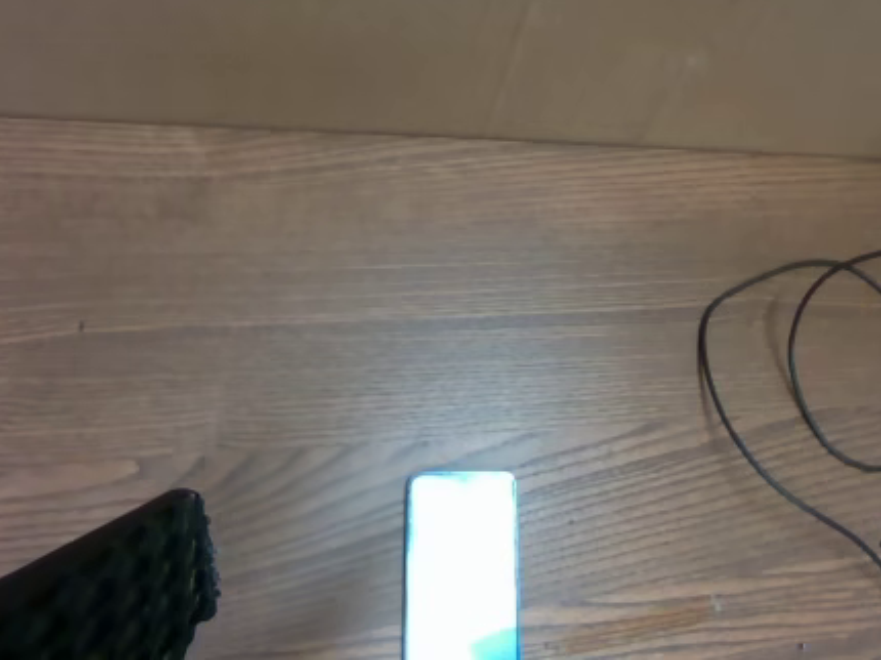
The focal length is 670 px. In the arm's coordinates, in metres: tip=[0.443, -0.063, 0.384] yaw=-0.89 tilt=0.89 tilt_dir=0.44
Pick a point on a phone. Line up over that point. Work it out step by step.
Phone: at (462, 515)
Going straight down, the gripper lands at: (365, 560)
Offset right in the image ≈ 0.062 m
Offset up in the image ≈ 0.030 m
Image right, in the arm's axes = (cos(yaw), sin(yaw)) = (cos(-0.89), sin(-0.89)) = (0.629, -0.777)
Image up, in the arm's axes = (-sin(yaw), cos(yaw)) = (0.777, 0.629)
Move = offset right · image right + offset up · image up = 0.062 · (0.629, -0.777) + 0.030 · (0.777, 0.629) = (0.062, -0.029) m
New position = tip + move = (0.443, -0.063) + (0.062, -0.029) = (0.505, -0.092) m
Distance to move = √(0.062² + (-0.029)²) = 0.068 m
Lined up before moving (within 0.02 m)? 0.068 ≥ 0.02, so no
